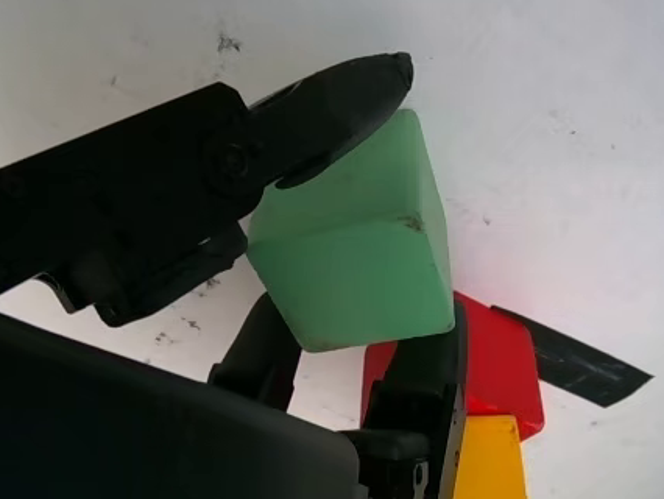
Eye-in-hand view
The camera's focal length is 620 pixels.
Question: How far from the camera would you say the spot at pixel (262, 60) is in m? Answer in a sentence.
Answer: The distance from the camera to the spot at pixel (262, 60) is 0.178 meters.

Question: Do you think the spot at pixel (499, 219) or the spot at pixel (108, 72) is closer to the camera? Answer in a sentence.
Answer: Of the two, the spot at pixel (499, 219) and the spot at pixel (108, 72), the one nearest the camera is the spot at pixel (108, 72).

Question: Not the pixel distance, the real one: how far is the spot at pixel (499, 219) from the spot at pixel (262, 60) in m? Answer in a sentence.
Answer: Measured in 3D, the distance from the spot at pixel (499, 219) to the spot at pixel (262, 60) is 0.094 meters.

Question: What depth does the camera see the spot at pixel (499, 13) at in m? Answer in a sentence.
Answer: From the look of it, the spot at pixel (499, 13) is 0.164 meters from the camera.

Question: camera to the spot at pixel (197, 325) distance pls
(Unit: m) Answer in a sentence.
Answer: The spot at pixel (197, 325) lies at roughly 0.260 meters from the camera.

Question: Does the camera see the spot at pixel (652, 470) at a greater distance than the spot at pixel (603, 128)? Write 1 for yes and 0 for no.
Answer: 1

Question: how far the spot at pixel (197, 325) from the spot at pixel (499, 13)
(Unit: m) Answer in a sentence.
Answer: The distance of the spot at pixel (197, 325) from the spot at pixel (499, 13) is about 0.168 meters.

